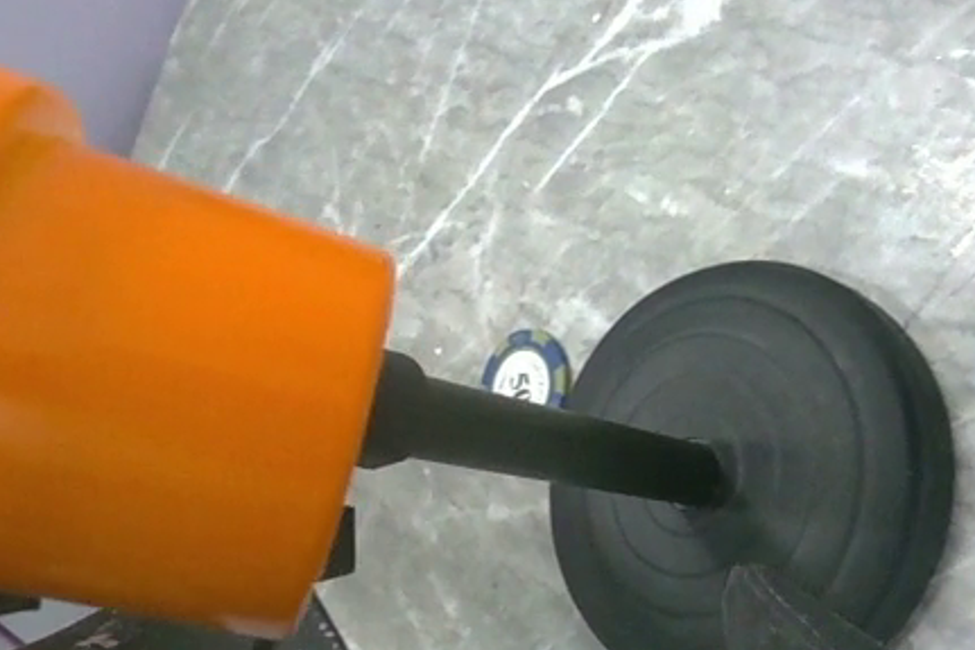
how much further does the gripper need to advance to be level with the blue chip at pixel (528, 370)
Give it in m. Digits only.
0.149
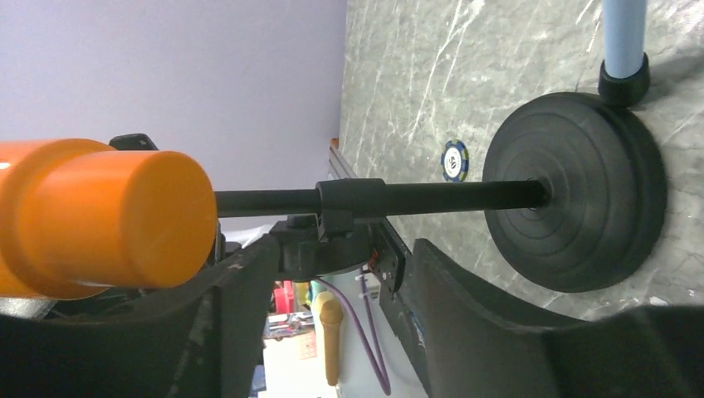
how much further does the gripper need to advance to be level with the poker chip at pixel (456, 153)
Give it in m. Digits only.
0.152
